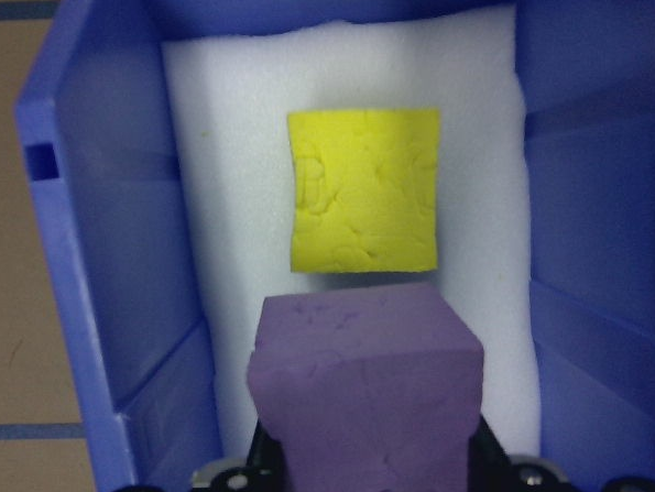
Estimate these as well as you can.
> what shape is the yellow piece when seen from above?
roughly square
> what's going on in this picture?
a gripper is holding a purple block over a blue bin lined with white padding, with a yellow block lying inside.
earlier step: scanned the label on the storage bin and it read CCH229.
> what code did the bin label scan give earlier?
the label scan read CCH229.
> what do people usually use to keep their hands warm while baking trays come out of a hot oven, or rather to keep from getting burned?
oven mitts
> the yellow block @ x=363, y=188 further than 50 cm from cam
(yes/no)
No
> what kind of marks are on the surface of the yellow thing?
small dents and creases
